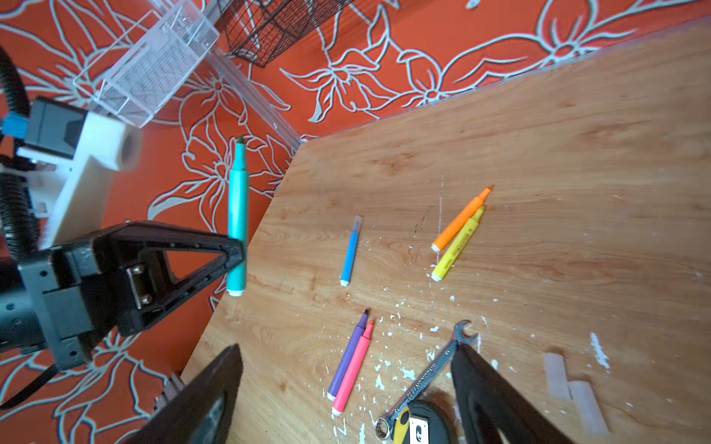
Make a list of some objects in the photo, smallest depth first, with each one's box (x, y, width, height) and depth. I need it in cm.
1. white eraser: [568, 381, 42, 55], 21.4 cm
2. white eraser: [543, 353, 28, 47], 24.5 cm
3. black tape measure: [393, 401, 60, 43], 25.6 cm
4. metal wrench: [375, 320, 103, 120], 30.2 cm
5. pink marker: [332, 320, 42, 96], 34.8 cm
6. yellow marker: [431, 207, 53, 75], 35.2 cm
7. orange marker: [431, 186, 60, 66], 36.8 cm
8. purple marker: [327, 309, 42, 92], 37.6 cm
9. blue marker: [340, 216, 22, 70], 44.3 cm
10. white wire basket: [73, 0, 146, 128], 50.7 cm

